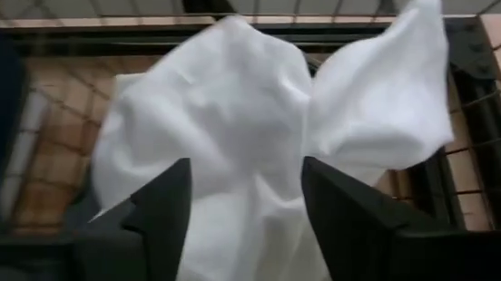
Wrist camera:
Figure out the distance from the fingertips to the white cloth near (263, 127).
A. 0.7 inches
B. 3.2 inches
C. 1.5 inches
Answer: C
